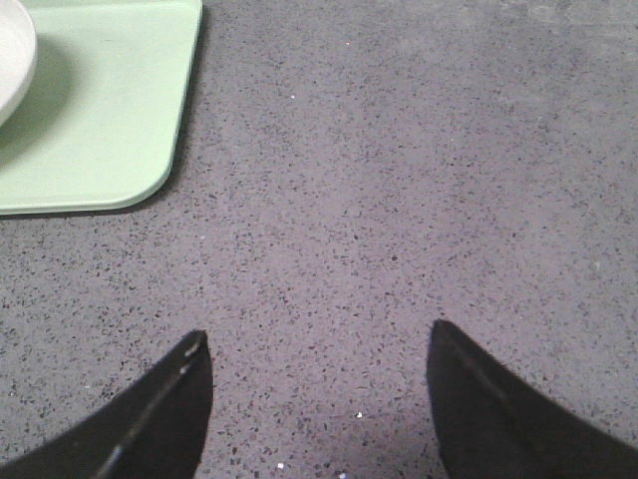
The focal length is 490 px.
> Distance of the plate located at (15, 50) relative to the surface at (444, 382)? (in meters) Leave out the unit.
0.445
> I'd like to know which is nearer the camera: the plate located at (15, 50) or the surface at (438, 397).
surface at (438, 397)
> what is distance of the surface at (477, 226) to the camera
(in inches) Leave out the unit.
11.7
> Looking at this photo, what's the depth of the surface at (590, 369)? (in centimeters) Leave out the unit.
24.1
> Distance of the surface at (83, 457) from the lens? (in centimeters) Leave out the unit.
6.6
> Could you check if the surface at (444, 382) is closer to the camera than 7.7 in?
Yes.
